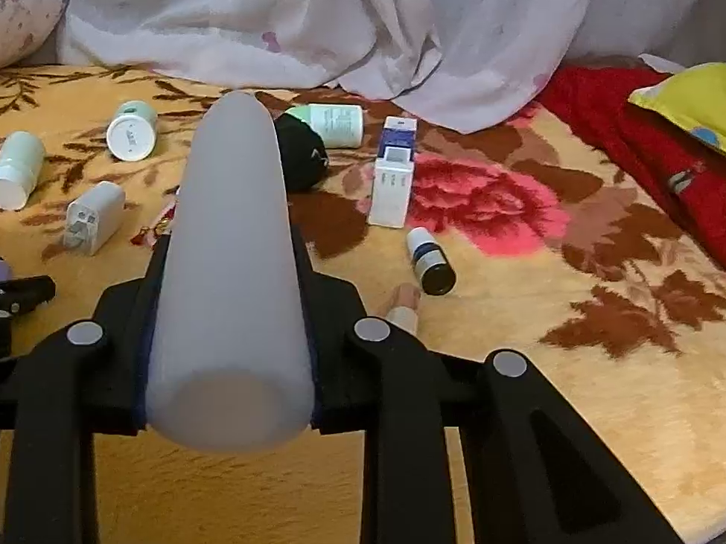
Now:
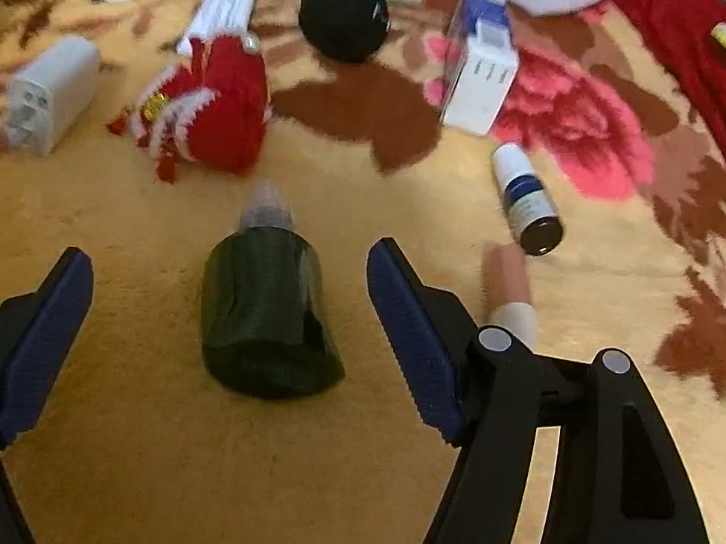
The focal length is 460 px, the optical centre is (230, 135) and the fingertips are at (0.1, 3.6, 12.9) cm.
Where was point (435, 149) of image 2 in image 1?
[363, 241]
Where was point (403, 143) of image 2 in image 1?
[339, 240]
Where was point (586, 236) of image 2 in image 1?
[487, 280]
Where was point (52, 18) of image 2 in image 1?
[85, 172]
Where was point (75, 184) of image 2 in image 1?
[114, 269]
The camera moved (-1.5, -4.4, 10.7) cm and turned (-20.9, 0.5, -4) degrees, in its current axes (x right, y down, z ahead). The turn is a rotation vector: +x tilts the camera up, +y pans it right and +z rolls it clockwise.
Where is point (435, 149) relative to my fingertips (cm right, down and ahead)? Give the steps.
Match in image 1: (363, 241)
Lens distortion: too large to triangulate
Depth by eye ≈ 23.0 cm
Right of the camera ≈ 11.1 cm
Down from the camera ≈ 0.7 cm
From the fingertips = (right, down, depth) − fingertips = (11.1, 0.7, 23.0) − (0.1, 3.6, 12.9) = (11.0, -2.9, 10.1) cm
Between the fingers? no
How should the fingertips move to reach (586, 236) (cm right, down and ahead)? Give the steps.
Match in image 1: (487, 280)
Lens distortion: too large to triangulate
Depth by eye ≈ 18.2 cm
Right of the camera ≈ 18.6 cm
Down from the camera ≈ 5.3 cm
From the fingertips = (right, down, depth) − fingertips = (18.6, 5.3, 18.2) − (0.1, 3.6, 12.9) = (18.5, 1.7, 5.3) cm
Between the fingers? no
